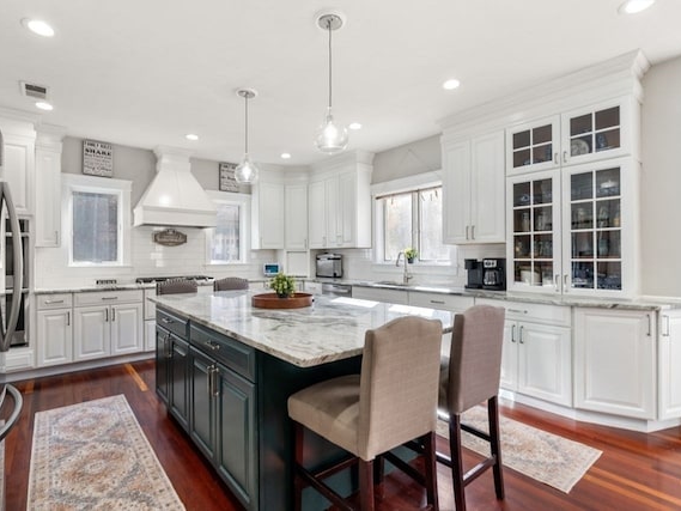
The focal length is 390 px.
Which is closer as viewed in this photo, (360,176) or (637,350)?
(637,350)

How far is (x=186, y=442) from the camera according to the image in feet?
8.53

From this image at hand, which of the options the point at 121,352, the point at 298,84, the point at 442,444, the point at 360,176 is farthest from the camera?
the point at 360,176

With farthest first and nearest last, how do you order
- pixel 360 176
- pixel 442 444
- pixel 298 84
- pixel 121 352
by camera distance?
pixel 360 176 > pixel 121 352 > pixel 298 84 > pixel 442 444

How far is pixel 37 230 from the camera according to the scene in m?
4.07

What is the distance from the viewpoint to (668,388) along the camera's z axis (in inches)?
107

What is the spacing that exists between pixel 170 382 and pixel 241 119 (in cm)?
265

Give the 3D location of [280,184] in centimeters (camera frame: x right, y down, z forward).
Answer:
(-96, -113, 612)

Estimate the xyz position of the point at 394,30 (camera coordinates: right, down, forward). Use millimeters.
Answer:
(342, -1436, 2468)

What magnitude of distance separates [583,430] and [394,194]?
10.8 ft

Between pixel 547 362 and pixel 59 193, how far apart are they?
202 inches

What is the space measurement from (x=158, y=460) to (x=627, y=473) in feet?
9.14

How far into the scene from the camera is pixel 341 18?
7.59 feet

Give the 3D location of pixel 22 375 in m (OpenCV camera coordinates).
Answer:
(-3.29, 1.23, 3.90)

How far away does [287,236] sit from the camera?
6118 millimetres

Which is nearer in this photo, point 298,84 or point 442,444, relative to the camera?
point 442,444

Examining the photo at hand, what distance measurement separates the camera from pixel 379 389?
56.6 inches

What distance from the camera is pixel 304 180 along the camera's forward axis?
6097 millimetres

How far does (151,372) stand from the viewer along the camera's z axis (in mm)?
4120

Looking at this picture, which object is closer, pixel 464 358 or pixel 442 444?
pixel 464 358

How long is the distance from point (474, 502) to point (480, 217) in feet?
8.29

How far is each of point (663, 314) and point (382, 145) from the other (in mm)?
3396

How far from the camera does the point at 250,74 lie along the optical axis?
303cm
